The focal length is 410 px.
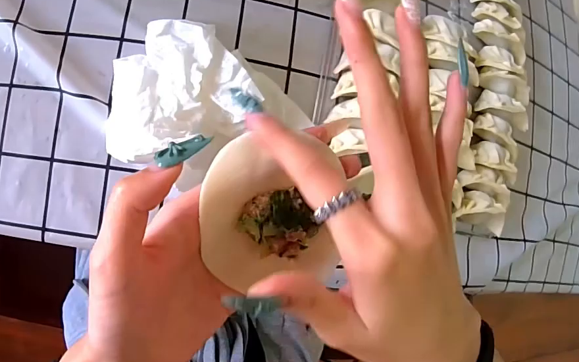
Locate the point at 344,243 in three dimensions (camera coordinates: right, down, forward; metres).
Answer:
(0.021, 0.023, 0.147)

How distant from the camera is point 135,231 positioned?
0.457 feet

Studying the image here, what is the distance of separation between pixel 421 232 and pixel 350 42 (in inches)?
2.87

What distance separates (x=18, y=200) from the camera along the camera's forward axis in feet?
0.735

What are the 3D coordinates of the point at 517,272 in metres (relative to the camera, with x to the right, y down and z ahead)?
(0.244, 0.088, 0.367)

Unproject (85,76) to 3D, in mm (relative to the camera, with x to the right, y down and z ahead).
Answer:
(-130, -71, 234)

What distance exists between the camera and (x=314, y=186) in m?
0.154

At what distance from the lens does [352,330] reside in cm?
15.3

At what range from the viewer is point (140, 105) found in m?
0.220

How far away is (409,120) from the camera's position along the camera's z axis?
0.151 metres

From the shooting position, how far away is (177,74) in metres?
0.230

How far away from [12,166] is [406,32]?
245 millimetres

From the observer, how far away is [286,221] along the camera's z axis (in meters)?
0.183

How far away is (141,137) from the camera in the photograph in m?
0.216

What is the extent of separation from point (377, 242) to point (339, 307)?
0.030m

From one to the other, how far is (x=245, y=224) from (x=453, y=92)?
107 millimetres
